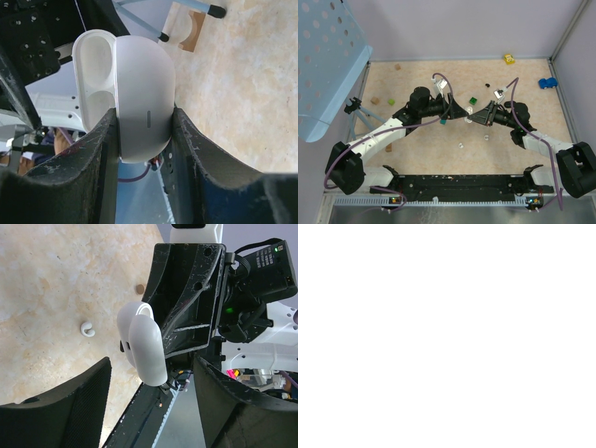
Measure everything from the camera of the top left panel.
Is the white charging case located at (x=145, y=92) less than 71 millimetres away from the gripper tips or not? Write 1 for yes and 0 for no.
1
